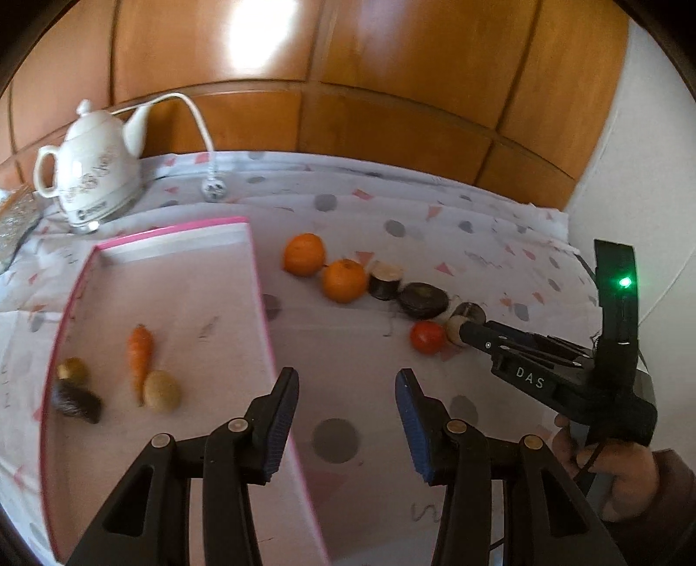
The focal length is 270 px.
what's the real distance the pale round fruit at (162, 389) to the carrot at (141, 348)
Report lengths in inches. Digits only.
1.5
Can you tell me whether the point at (531, 112) or the pale round fruit at (162, 389) is closer to the camera?
pale round fruit at (162, 389)
For this image, determine the depth of the carrot at (141, 348). Report lengths in inches. Digits only.
5.8
Distance of the point at (473, 155) from camera < 13 inches? Answer yes or no.
No
please estimate depth for the point at (282, 86)
Report lengths in inches. Digits only.
12.7
Tell me the distance from the viewpoint to the point at (503, 292). Report lengths in inches. Digits only.
12.3
Range to the point at (199, 122), in inches? Digits only.
10.0
